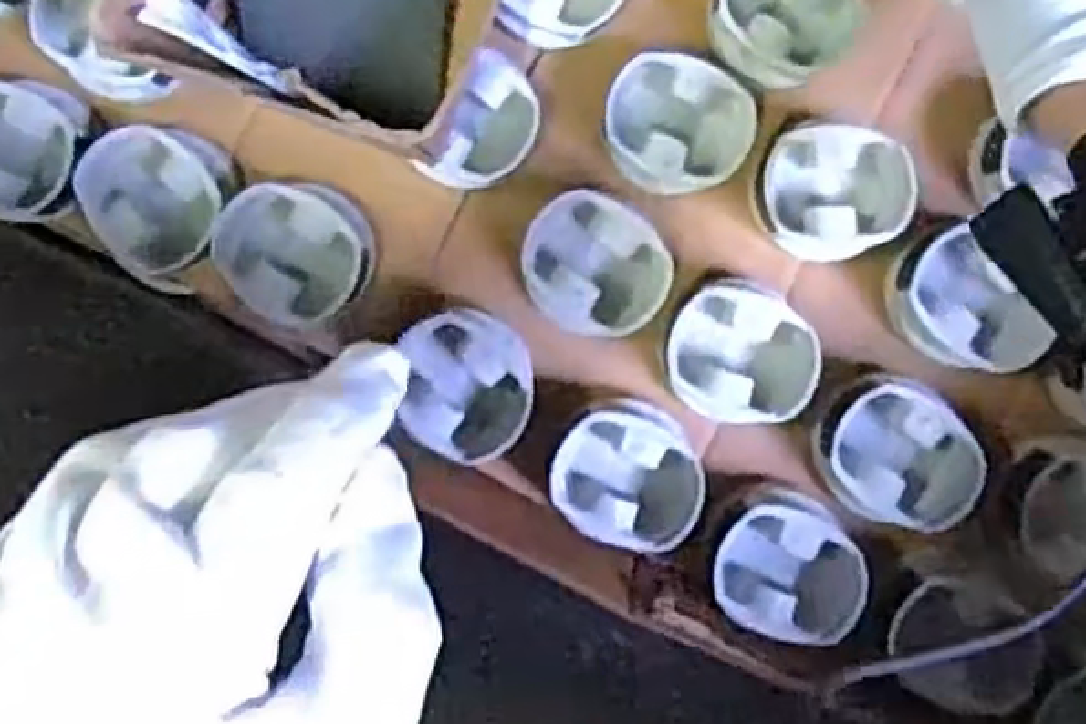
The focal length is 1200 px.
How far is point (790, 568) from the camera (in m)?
0.60
